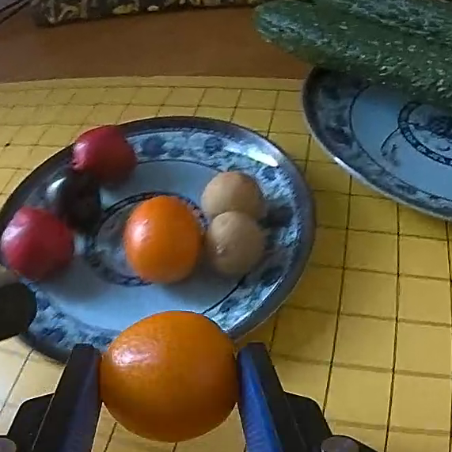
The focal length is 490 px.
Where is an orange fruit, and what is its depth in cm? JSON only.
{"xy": [169, 373], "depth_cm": 10.9}
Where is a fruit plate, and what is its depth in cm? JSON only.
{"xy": [419, 155], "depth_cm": 22.4}
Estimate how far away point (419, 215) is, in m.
0.20
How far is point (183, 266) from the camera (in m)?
0.18
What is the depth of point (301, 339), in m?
0.18
